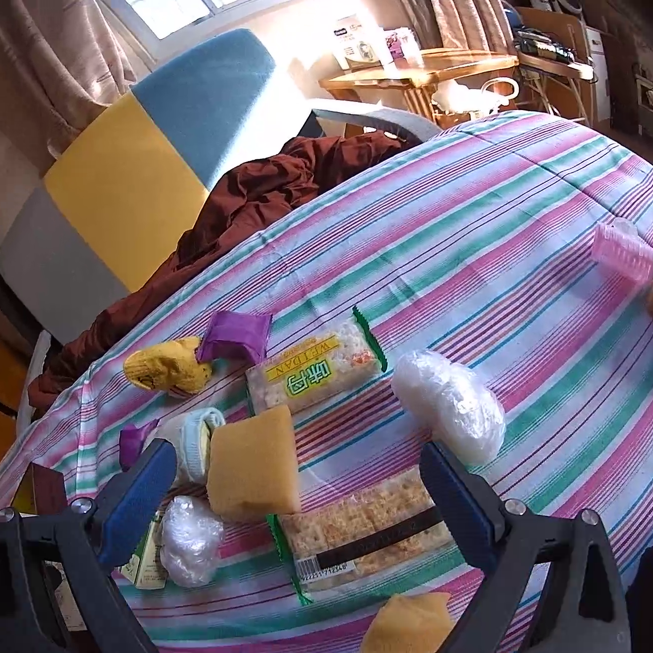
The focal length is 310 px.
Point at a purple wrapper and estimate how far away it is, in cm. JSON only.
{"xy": [236, 334], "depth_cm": 25.2}
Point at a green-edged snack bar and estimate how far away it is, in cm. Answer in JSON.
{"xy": [319, 369], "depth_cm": 21.1}
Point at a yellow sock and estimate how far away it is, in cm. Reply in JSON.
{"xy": [169, 369], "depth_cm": 24.8}
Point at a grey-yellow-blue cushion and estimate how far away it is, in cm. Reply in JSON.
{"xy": [128, 166], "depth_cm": 64.6}
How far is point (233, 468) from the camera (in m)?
0.181
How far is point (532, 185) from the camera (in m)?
0.224
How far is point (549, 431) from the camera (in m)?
0.134
